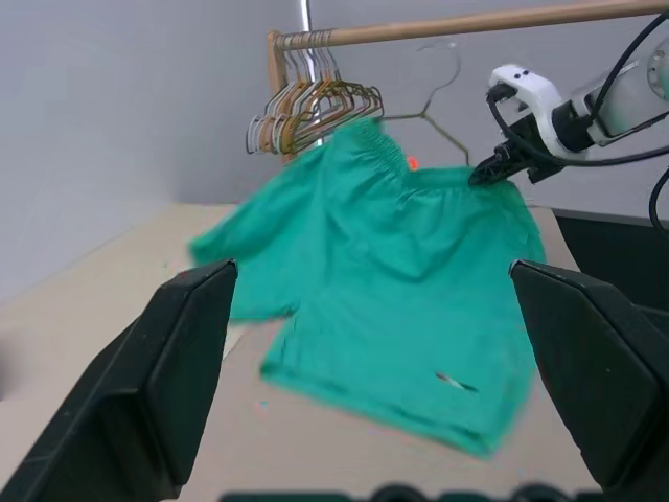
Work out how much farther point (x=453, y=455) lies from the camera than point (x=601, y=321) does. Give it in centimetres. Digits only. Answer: 22.0
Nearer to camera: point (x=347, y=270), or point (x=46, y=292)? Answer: point (x=347, y=270)
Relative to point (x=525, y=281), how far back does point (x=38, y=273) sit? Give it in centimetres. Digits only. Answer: 51.3
